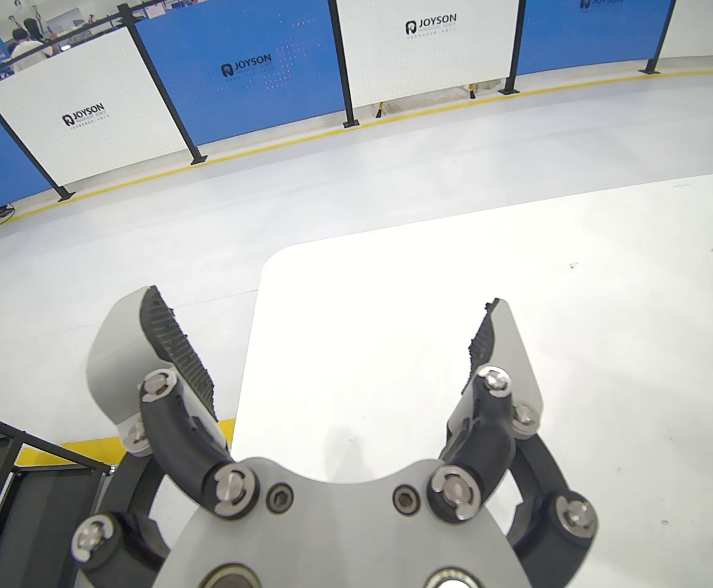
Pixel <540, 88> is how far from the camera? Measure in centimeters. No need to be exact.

Approx. 263cm

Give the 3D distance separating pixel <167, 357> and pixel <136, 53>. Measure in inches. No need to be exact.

Approx. 120in

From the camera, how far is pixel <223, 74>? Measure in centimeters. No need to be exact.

Approx. 219cm

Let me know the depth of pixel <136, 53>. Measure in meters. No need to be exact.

Approx. 1.97m

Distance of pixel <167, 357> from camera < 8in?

Yes

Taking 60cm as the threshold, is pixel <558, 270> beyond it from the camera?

No

